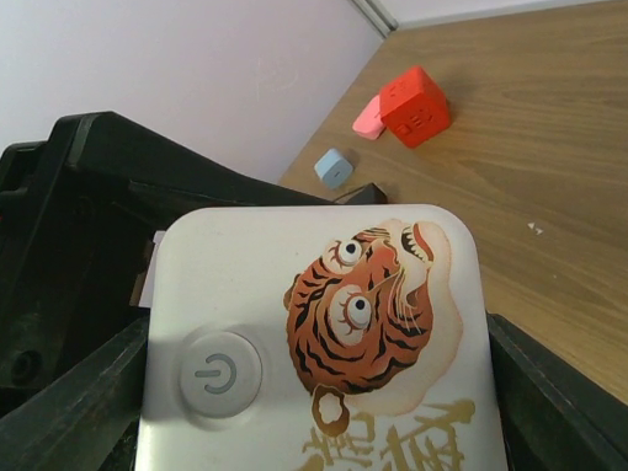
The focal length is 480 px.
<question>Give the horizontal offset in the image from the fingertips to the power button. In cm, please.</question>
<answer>1.5 cm left.</answer>
